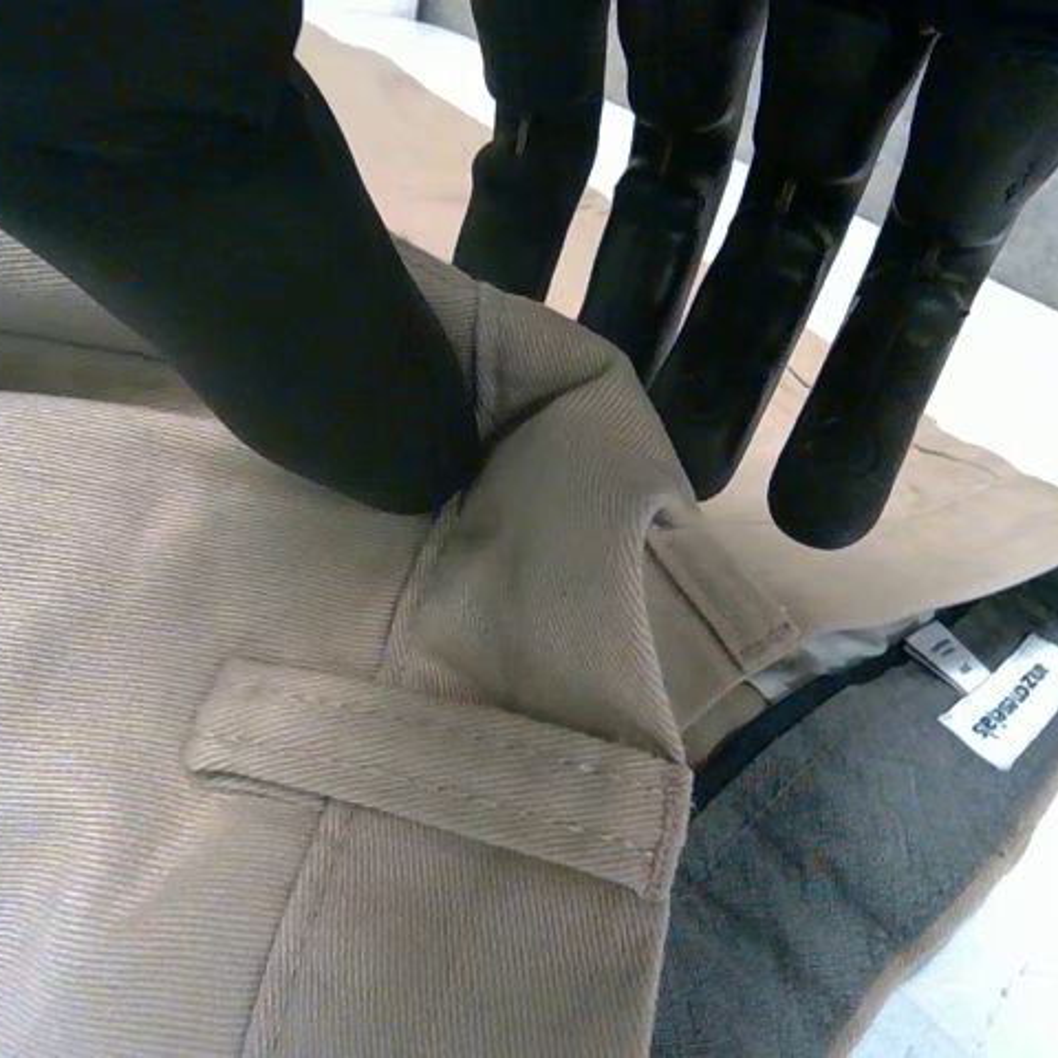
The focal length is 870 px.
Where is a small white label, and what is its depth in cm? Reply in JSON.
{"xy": [935, 649], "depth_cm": 21.2}
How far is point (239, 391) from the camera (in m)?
0.078
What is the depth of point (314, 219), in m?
0.068
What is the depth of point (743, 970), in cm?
14.1
